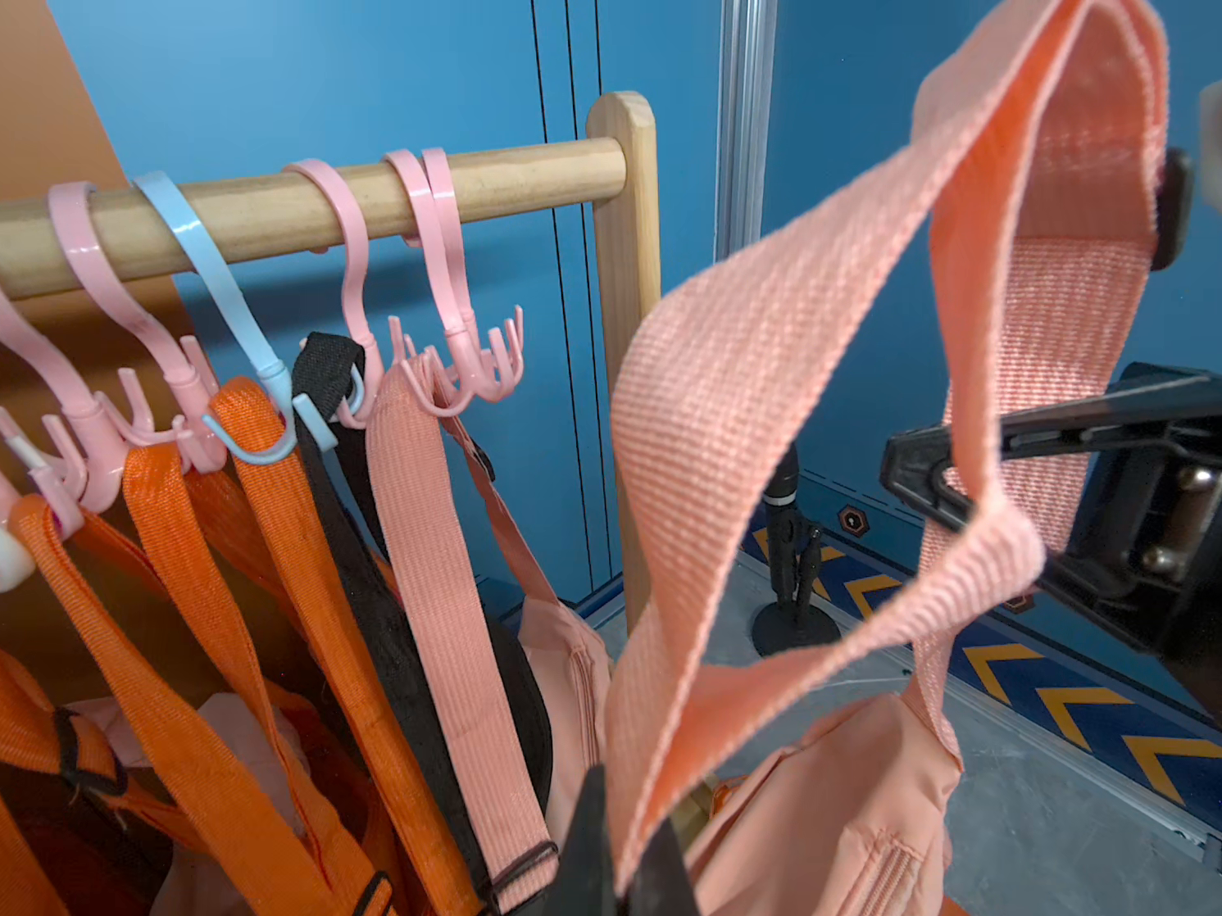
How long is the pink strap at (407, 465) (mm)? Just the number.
271
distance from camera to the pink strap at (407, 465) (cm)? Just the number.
26.4
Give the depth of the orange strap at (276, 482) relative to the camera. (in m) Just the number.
0.264
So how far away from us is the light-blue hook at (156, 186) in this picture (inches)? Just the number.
7.6
